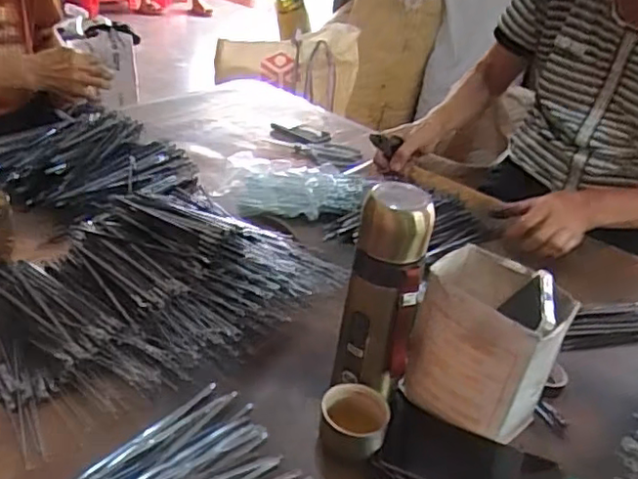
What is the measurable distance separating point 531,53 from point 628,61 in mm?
178

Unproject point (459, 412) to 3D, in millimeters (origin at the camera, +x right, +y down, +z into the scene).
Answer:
(137, 169, 610)

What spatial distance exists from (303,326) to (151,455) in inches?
10.10

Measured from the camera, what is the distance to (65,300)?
65.9cm

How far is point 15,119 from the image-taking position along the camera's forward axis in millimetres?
1145

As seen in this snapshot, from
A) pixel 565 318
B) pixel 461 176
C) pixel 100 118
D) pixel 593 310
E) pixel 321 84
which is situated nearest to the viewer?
pixel 565 318

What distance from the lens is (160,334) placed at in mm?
640

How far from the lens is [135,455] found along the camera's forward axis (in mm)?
541

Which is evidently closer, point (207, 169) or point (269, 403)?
point (269, 403)

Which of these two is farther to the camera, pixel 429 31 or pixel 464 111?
pixel 429 31

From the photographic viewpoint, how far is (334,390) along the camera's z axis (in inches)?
23.74

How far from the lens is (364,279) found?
1.843ft

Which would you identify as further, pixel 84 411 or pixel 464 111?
pixel 464 111

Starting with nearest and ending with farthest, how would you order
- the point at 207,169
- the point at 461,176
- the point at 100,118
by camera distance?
1. the point at 100,118
2. the point at 207,169
3. the point at 461,176

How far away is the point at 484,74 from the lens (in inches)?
46.64

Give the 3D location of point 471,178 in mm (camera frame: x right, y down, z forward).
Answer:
(326, -131, 1338)

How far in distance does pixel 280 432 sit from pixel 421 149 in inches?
24.70

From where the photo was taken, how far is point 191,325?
646 millimetres

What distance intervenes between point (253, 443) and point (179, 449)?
0.236 feet

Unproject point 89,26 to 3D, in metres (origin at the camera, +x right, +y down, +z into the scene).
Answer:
(-0.834, -0.772, 2.202)

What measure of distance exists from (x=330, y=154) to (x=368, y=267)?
662 mm

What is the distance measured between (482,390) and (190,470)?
0.907ft

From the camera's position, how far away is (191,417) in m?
0.587
